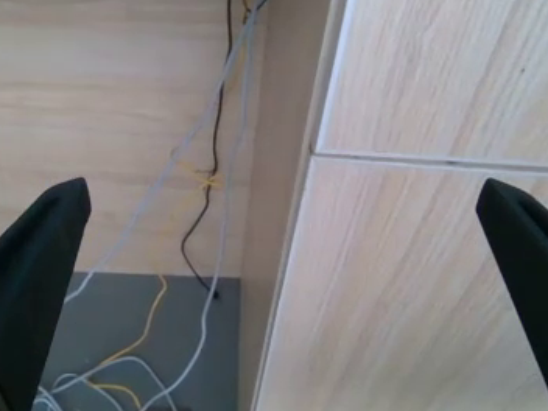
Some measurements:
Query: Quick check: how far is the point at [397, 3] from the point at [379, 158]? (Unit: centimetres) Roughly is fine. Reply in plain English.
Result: About 10 centimeters, straight-line.
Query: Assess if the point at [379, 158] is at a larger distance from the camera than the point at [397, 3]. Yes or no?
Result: yes
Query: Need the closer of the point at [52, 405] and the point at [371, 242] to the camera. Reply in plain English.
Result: The point at [371, 242] is nearer the lens.
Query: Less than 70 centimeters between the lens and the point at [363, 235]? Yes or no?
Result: yes
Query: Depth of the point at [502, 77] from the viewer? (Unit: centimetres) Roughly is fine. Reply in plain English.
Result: Looks like 31 centimeters.
